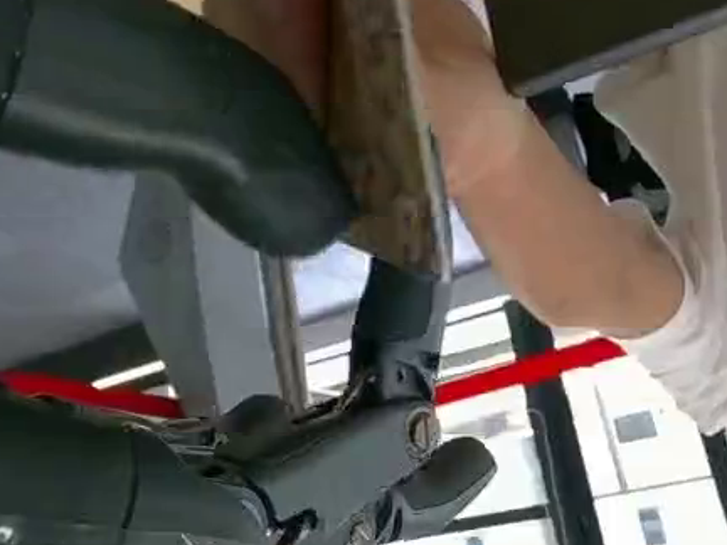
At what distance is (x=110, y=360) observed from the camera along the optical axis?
3.689m

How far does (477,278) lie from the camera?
12.318ft

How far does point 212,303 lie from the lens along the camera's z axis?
139.1 centimetres

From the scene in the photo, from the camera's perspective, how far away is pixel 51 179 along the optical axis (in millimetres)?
2160

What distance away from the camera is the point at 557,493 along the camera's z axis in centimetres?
349.1

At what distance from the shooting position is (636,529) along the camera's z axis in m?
3.425

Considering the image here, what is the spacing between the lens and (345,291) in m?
3.734

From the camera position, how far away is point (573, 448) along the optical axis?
11.642ft

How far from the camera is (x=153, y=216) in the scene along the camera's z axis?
1458 millimetres
